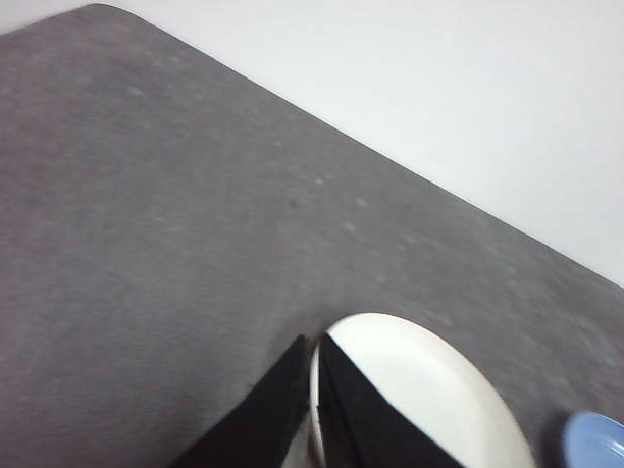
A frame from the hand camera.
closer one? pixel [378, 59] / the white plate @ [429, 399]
The closer one is the white plate @ [429, 399].
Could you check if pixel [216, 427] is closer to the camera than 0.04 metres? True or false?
false
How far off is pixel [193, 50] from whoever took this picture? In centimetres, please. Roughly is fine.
I'd estimate 68 centimetres.
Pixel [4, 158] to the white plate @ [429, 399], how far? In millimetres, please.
About 390 millimetres.
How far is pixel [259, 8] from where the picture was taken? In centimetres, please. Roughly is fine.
Around 65 centimetres.
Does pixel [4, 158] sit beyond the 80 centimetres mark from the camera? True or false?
false
